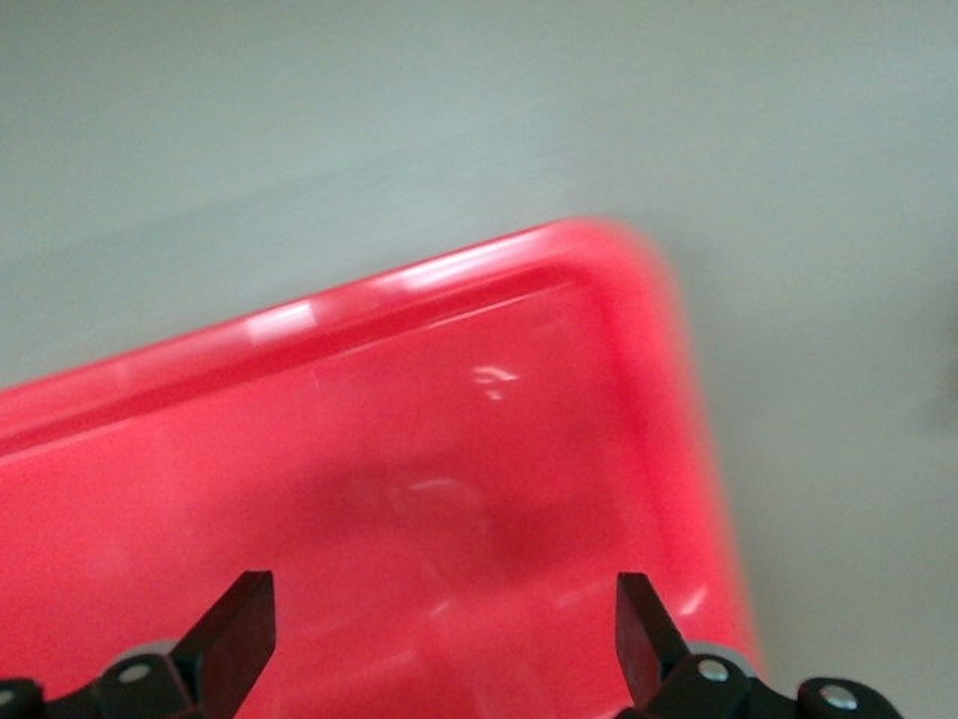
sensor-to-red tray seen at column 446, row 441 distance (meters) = 0.238
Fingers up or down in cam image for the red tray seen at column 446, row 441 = up
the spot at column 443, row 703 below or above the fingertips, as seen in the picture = below
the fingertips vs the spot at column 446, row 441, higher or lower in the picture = lower
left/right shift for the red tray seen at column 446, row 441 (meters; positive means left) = 0.005
